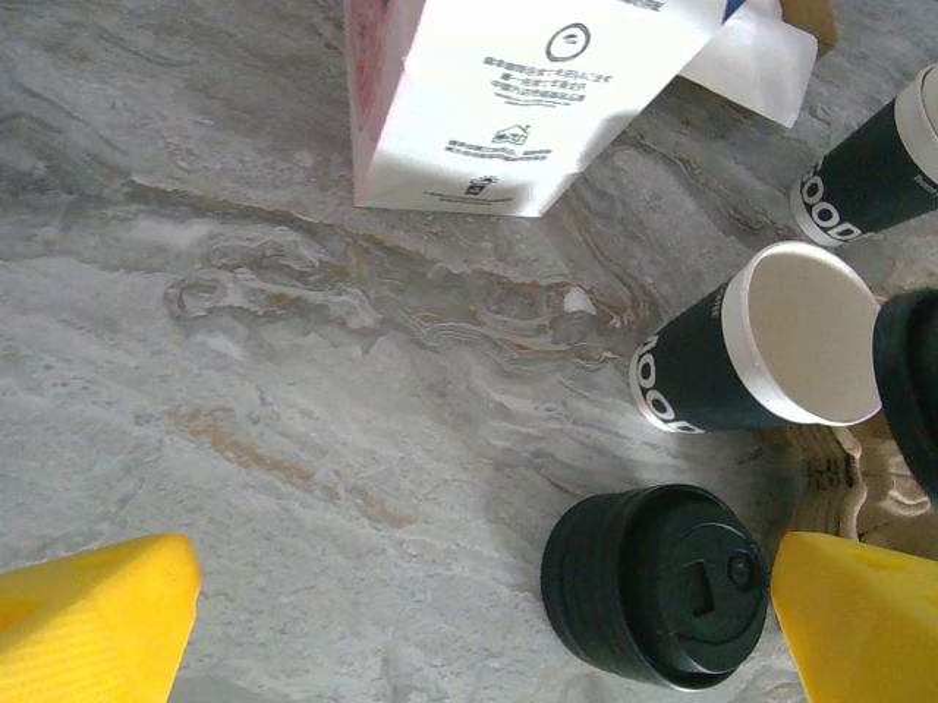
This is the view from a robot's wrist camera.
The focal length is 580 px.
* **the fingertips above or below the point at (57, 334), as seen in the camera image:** Below.
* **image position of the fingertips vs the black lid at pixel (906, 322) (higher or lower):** Lower.
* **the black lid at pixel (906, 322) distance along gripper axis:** 10 centimetres.
